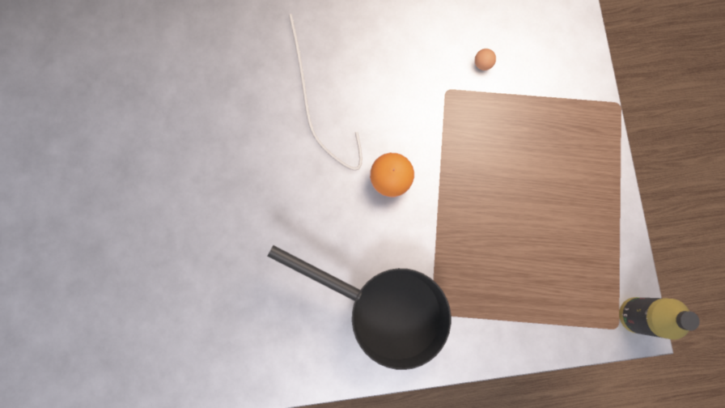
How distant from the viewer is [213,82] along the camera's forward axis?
3.562ft

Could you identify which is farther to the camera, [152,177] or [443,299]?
[152,177]

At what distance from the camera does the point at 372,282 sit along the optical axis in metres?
1.026

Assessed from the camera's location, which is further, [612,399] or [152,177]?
[612,399]

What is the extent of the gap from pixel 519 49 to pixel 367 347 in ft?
2.163

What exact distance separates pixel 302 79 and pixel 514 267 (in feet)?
1.805

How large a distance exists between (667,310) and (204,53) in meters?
0.967

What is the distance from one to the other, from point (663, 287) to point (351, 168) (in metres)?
1.259

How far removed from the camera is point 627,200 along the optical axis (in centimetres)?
106.0

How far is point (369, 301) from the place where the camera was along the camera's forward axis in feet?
3.350

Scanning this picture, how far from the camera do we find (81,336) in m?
1.011

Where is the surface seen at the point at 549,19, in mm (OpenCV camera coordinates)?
(382, -377, 1113)

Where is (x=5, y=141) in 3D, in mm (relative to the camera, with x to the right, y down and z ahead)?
(-696, -122, 1064)

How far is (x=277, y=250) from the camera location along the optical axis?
91.5 cm

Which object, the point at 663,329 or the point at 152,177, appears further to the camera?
the point at 152,177

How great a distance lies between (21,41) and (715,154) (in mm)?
2007

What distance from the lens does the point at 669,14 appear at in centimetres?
189.6

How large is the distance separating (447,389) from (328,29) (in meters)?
1.156

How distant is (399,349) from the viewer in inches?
39.72

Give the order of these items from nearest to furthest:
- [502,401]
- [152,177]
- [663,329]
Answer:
[663,329]
[152,177]
[502,401]

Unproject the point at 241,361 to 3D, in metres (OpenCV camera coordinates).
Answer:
(-0.223, 0.290, 1.007)

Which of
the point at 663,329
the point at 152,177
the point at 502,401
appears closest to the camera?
the point at 663,329

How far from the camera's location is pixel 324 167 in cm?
106.3
